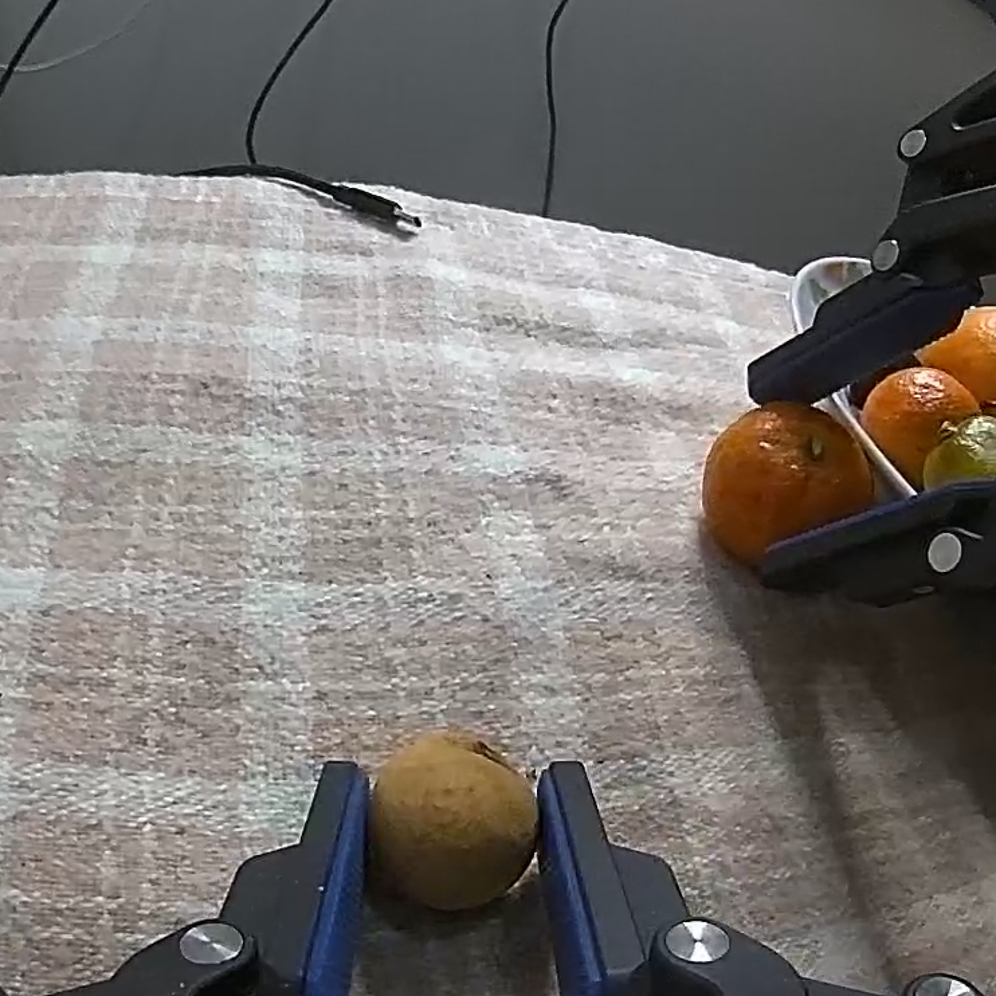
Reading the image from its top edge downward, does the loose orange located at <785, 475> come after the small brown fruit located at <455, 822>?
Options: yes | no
no
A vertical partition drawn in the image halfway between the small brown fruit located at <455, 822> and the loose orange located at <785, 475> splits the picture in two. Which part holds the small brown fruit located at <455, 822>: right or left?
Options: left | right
left
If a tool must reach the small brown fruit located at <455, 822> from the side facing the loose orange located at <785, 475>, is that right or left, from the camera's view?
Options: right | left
right
